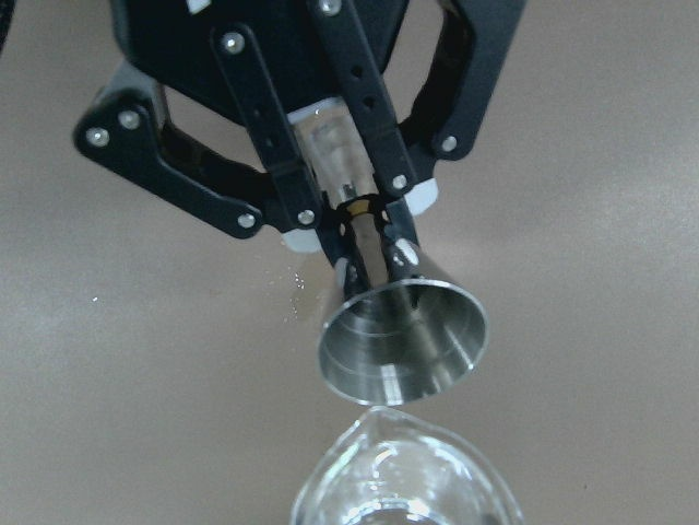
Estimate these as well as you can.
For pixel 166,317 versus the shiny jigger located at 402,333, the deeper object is pixel 166,317.
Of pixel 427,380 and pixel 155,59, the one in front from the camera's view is pixel 155,59.
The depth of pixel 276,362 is 33.8 cm.
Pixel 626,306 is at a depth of 32.6 cm.
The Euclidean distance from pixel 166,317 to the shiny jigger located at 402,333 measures 21.5 cm.
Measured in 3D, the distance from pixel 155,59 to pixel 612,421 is 36.0 cm.
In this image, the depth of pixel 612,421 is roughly 34.9 cm.
